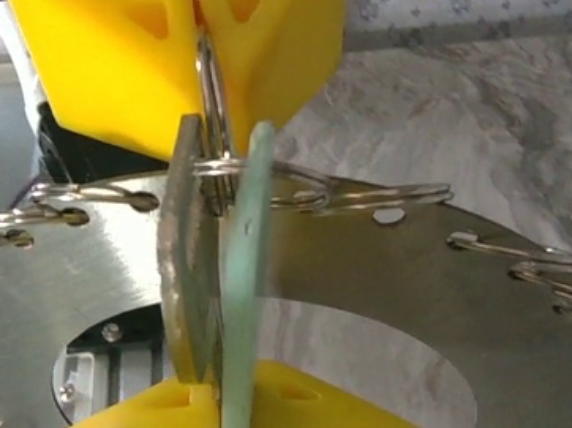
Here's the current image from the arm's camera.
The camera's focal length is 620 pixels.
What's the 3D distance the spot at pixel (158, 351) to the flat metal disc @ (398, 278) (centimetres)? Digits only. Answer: 36.3
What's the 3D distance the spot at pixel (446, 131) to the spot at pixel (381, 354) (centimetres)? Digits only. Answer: 26.2
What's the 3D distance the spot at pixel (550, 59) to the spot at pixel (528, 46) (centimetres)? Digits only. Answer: 3.0
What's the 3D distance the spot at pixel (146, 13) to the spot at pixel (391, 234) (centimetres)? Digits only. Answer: 4.9
